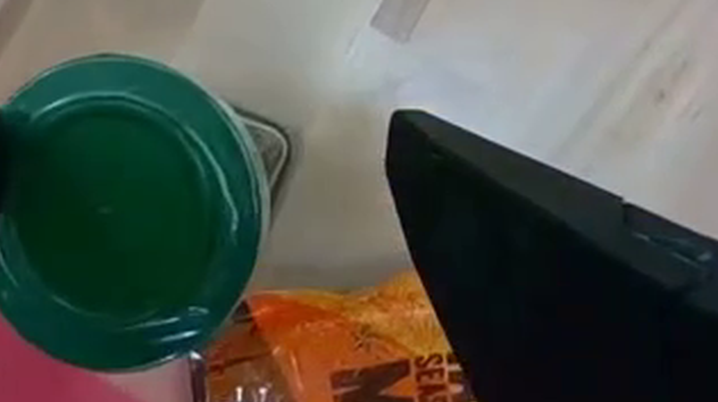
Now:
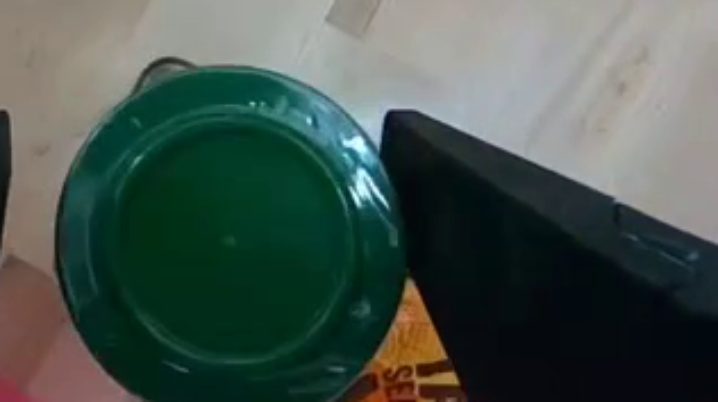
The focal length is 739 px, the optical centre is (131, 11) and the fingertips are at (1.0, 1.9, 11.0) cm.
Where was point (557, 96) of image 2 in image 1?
[598, 101]
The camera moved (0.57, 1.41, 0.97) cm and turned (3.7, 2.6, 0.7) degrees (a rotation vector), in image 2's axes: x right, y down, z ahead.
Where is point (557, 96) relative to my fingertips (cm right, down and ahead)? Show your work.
Match in image 1: (598, 101)
Lens distortion: small
With the camera's turn undone = (598, 101) rotated by (-3.7, -2.6, -0.7) degrees = (558, 141)
Disparity in y = 141 - 96 = 45 px
Pixels from centre = 141 - 11 = 130 px
Depth = (focal length · move down - pixels from centre · move ahead) / disparity = (739 · 1.41 - 130 · 0.97) / 45 = (1041.99 - 126.1) / 45 = 915.89 / 45 = 20.4 cm
Right of the camera = (x - centre x) · depth / focal length = (557 - 131) · 20.4 / 739 = 11.8 cm
Down from the camera = (y - centre y) · depth / focal length = (96 - 11) · 20.4 / 739 = 2.3 cm
From the fingertips = (right, down, depth) - fingertips = (11.8, 2.3, 20.4) - (1.0, 1.9, 11.0) = (10.8, 0.4, 9.4) cm
Between the fingers? no
